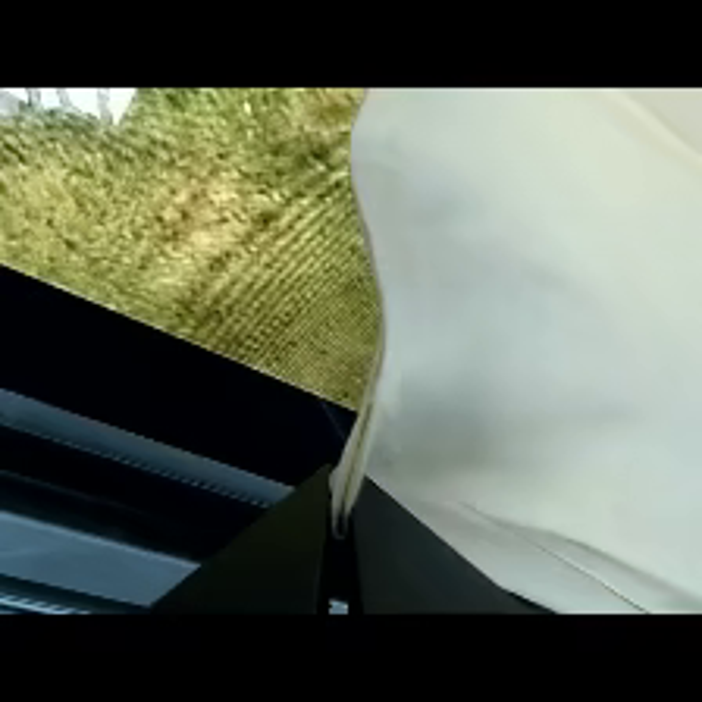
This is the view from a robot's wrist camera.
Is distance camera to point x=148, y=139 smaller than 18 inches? Yes
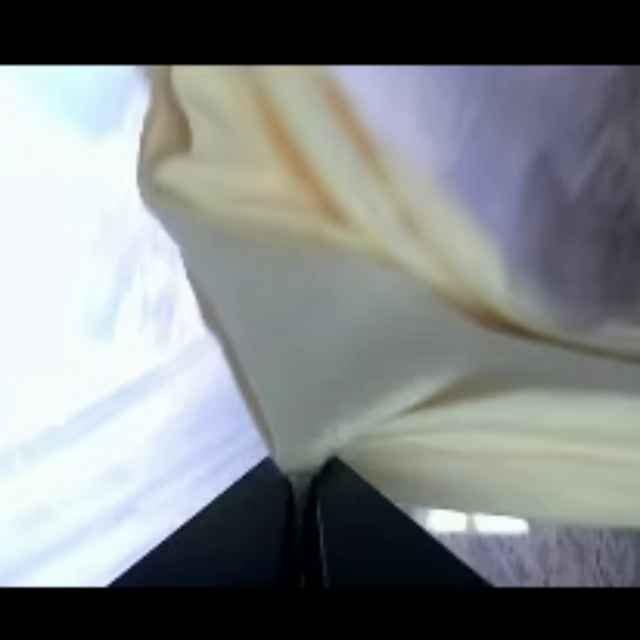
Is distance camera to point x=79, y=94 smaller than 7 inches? No
